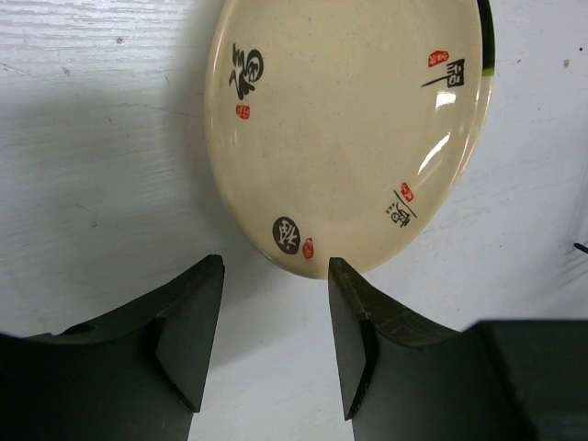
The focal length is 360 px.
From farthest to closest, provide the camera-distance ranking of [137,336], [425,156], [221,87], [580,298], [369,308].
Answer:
1. [580,298]
2. [425,156]
3. [221,87]
4. [369,308]
5. [137,336]

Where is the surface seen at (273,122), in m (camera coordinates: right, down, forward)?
(-0.006, -0.042, 0.151)

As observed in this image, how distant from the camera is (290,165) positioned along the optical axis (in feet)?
0.532

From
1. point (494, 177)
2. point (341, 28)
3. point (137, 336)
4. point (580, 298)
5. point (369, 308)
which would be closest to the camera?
point (137, 336)

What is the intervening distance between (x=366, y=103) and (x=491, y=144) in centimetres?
12.0

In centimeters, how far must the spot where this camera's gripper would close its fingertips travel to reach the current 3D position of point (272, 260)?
0.3

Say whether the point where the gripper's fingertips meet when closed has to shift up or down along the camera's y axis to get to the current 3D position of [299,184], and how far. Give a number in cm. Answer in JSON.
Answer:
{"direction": "up", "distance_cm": 3.5}

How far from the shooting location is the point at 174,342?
0.089 meters

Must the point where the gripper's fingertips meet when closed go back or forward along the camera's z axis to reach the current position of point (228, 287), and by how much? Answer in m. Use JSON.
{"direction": "forward", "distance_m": 0.030}

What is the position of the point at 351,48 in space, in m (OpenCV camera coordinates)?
(0.028, -0.077, 0.157)

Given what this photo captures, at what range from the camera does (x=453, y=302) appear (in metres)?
0.288

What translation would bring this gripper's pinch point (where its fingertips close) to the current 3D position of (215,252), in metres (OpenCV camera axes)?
(-0.028, -0.004, 0.020)

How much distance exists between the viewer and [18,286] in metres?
0.134

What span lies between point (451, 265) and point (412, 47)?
0.164 metres

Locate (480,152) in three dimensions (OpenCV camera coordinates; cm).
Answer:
(12.7, -4.7, 23.7)

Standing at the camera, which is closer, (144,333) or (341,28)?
(144,333)

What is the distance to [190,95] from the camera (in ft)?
0.456

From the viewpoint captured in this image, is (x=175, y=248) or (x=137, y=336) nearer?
(x=137, y=336)

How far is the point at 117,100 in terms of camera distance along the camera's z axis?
0.128 meters

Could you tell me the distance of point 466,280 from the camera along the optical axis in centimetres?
28.5

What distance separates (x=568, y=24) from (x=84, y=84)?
0.944 ft

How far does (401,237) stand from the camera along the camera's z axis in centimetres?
19.7

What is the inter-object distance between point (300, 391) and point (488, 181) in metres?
0.194

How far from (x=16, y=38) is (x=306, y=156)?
0.110 meters

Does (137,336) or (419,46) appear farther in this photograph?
(419,46)

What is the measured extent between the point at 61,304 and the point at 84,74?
8.9cm

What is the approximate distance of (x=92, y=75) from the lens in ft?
0.400
